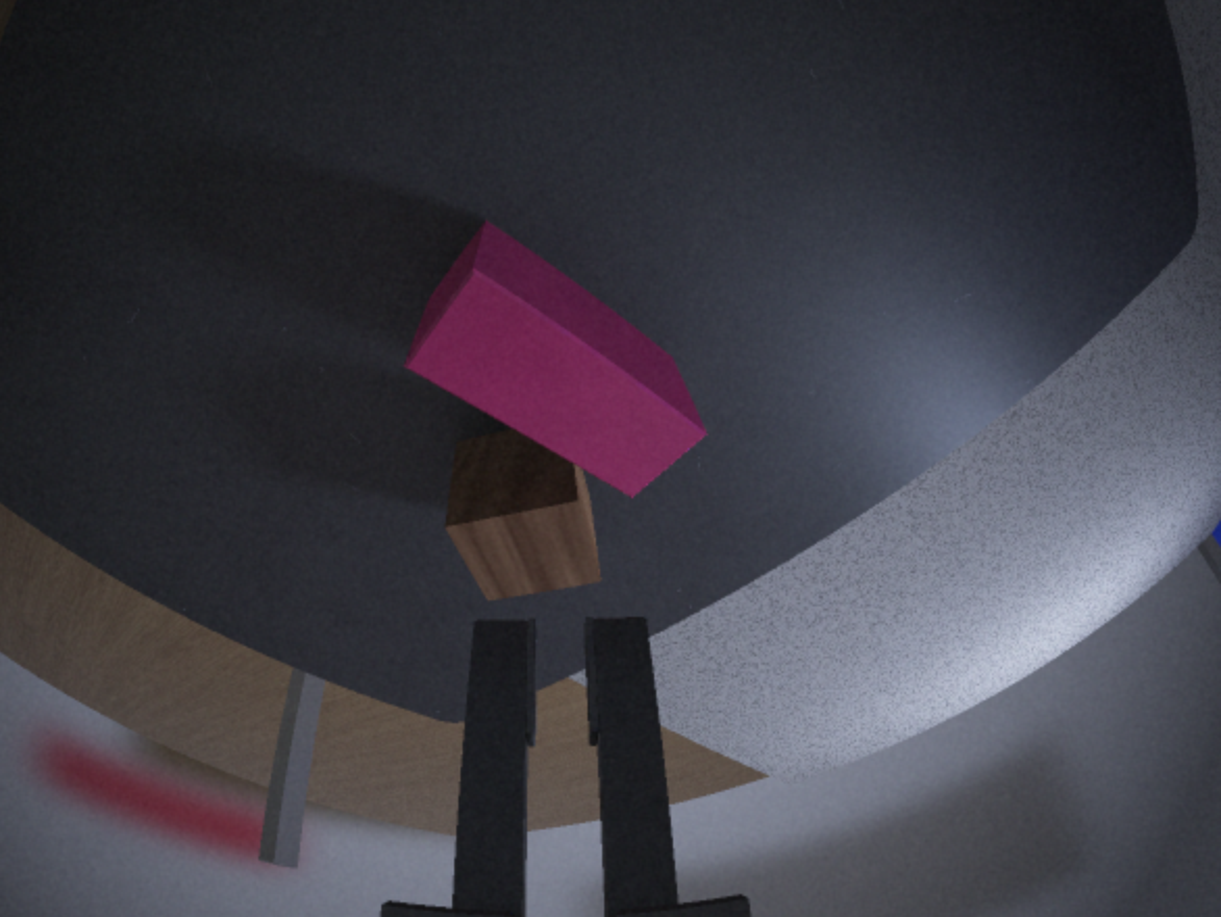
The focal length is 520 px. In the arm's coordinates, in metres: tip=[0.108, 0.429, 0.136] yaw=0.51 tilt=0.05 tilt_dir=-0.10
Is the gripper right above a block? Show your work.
Block: pixel (555, 363)
Where the gripper would land: (544, 384)
Error right in the image ~ 0.003 m
Error up in the image ~ 0.035 m
Image right, in the arm's axes = (cos(yaw), sin(yaw)) = (cos(0.51), sin(0.51)) = (0.873, 0.488)
Image up, in the arm's axes = (-sin(yaw), cos(yaw)) = (-0.488, 0.873)
Move = error right * image right + error up * image up = 0.003 * (0.873, 0.488) + 0.035 * (-0.488, 0.873) = (-0.014, 0.032) m
New position = tip + move = (0.108, 0.429) + (-0.014, 0.032) = (0.094, 0.461) m
Length of the move = sqrt((-0.014)**2 + 0.032**2) = 0.035 m
Lined up (within 0.02 m)? 0.035 >= 0.02, so no
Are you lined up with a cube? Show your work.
Cube: pixel (519, 517)
Where the gripper would land: (544, 384)
Error right in the image ~ -0.010 m
Error up in the image ~ -0.022 m
Image right, in the arm's axes = (cos(yaw), sin(yaw)) = (cos(0.51), sin(0.51)) = (0.873, 0.488)
Image up, in the arm's axes = (-sin(yaw), cos(yaw)) = (-0.488, 0.873)
Move = error right * image right + error up * image up = -0.010 * (0.873, 0.488) + (-0.022) * (-0.488, 0.873) = (0.002, -0.024) m
New position = tip + move = (0.108, 0.429) + (0.002, -0.024) = (0.110, 0.405) m
Length of the move = sqrt(0.002**2 + (-0.024)**2) = 0.024 m
Lined up (within 0.02 m)? 0.024 >= 0.02, so no
